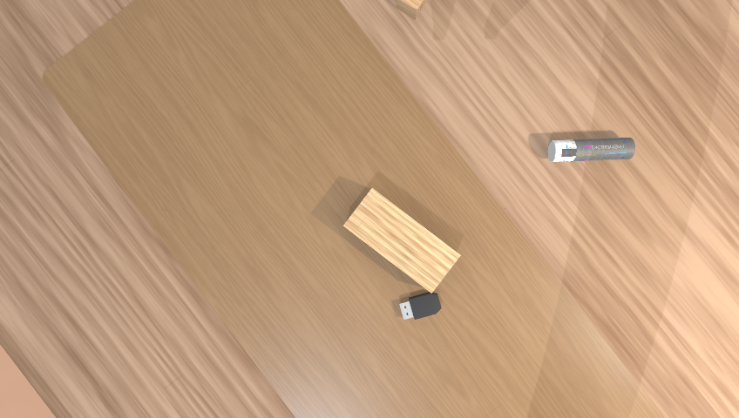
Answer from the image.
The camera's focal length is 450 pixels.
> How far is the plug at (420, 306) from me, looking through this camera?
382 millimeters from the camera.
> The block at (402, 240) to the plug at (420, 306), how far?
Roughly 60 millimeters.
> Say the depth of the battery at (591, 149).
370 millimeters from the camera.
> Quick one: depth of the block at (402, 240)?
Close to 369 millimeters.
